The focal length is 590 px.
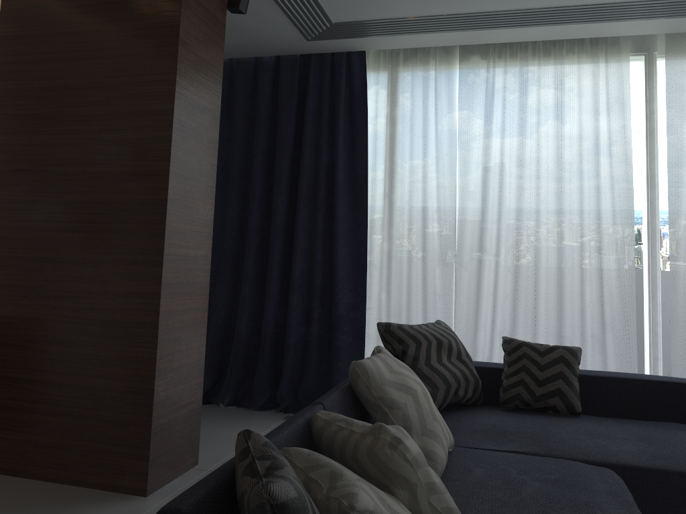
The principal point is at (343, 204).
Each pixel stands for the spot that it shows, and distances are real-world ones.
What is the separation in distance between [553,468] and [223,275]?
8.95 ft

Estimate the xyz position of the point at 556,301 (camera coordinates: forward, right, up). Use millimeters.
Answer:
(3776, 1362, -621)

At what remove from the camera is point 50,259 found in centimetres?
279

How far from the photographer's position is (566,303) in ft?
12.4

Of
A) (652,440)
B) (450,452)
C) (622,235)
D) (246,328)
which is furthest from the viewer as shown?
(246,328)

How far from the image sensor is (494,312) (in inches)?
152

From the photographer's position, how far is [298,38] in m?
4.03

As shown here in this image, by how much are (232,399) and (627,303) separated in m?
2.72

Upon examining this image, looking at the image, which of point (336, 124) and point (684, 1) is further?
point (336, 124)

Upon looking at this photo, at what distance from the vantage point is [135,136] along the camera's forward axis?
2.75 meters

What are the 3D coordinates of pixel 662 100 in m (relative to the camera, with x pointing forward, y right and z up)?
(3.93, 2.12, 0.69)

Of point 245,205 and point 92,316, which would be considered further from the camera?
point 245,205

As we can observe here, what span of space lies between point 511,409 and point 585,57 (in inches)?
92.3

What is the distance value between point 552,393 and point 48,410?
241cm

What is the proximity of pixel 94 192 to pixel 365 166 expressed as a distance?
6.32 feet

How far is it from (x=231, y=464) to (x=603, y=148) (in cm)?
340

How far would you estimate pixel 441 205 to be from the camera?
405 centimetres

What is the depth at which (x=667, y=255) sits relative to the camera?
12.5 feet

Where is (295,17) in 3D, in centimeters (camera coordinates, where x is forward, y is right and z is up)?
(368, -29, 116)

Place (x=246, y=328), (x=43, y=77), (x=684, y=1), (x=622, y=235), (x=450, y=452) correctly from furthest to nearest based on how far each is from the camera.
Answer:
(x=246, y=328)
(x=622, y=235)
(x=684, y=1)
(x=43, y=77)
(x=450, y=452)

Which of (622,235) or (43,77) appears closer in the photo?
(43,77)

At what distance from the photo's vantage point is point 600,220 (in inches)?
147

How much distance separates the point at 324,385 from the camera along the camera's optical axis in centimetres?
411
